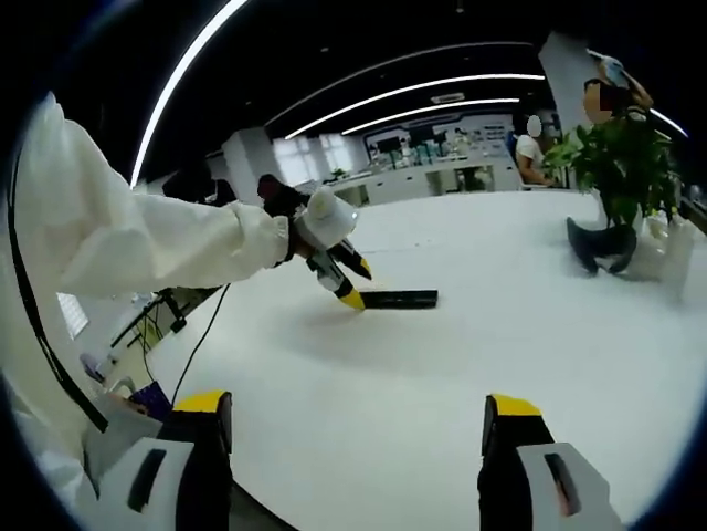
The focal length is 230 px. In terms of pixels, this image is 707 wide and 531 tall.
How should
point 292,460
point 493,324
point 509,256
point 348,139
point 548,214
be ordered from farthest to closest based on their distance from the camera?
point 348,139, point 548,214, point 509,256, point 493,324, point 292,460

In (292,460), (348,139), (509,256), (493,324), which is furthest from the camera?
(348,139)

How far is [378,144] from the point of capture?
4489mm

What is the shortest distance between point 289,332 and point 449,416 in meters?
0.30

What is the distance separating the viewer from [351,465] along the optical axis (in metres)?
0.18

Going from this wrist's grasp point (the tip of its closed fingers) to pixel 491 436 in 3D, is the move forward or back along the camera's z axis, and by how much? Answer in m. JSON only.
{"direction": "back", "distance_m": 0.059}

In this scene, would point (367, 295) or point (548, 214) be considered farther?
point (548, 214)

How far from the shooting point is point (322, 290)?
0.51 metres

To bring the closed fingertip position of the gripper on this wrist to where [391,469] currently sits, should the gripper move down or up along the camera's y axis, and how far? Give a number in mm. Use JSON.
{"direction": "down", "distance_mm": 114}

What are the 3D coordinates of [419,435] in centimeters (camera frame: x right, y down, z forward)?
(6.2, 14.6, 18.6)

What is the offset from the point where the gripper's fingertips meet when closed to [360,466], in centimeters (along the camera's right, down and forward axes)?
(-0.6, 11.8, 4.5)

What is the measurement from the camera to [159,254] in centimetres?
19.8

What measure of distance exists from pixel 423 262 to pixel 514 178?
87.66 inches

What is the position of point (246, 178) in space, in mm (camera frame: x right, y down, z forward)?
(-1709, -1667, 3116)

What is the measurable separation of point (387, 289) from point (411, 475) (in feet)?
1.07

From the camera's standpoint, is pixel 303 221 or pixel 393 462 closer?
pixel 393 462

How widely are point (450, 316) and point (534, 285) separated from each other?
16.3 centimetres

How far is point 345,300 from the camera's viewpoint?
1.231 ft

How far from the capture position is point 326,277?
1.124 feet

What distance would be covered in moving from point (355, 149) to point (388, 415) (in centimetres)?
549.9

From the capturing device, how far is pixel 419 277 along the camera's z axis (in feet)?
1.43

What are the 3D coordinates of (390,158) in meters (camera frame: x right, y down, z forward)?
(0.758, -2.720, 4.484)

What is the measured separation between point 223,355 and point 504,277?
0.55 metres

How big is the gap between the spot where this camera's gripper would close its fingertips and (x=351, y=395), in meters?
0.15

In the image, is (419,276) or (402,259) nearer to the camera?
(419,276)

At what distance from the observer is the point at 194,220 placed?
223 millimetres

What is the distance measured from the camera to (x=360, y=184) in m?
2.63
